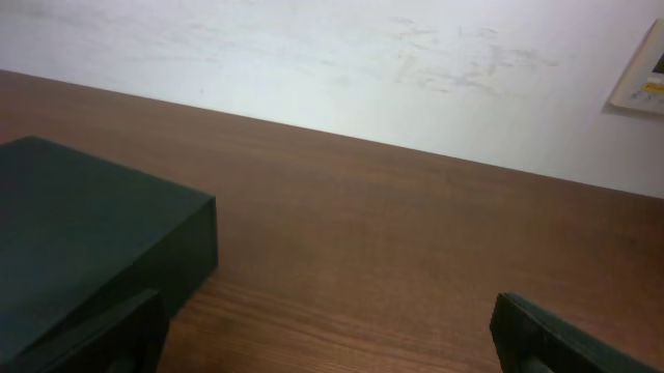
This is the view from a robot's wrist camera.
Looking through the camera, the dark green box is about twenty-two centimetres away.
